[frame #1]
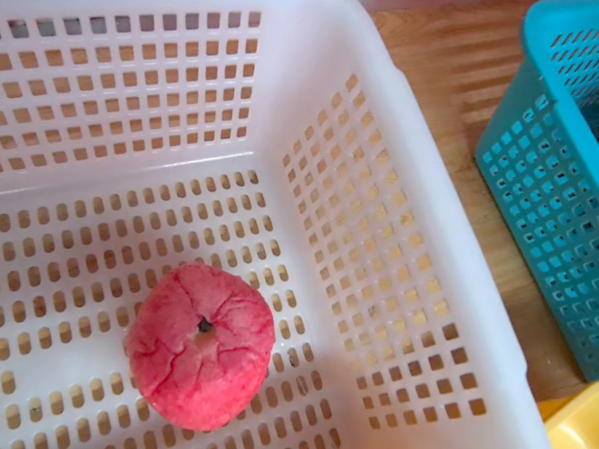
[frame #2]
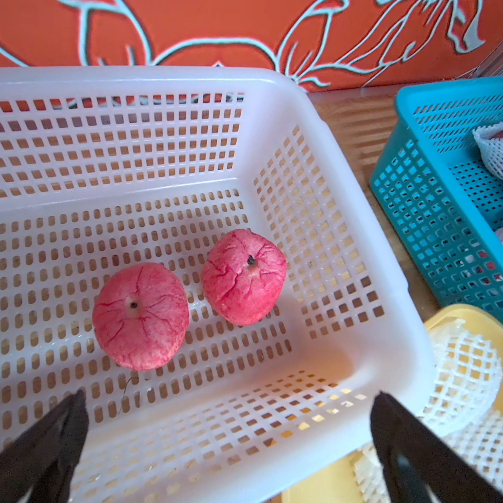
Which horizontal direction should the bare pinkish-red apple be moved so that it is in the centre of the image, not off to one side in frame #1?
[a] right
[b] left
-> a
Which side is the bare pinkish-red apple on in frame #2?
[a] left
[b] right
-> a
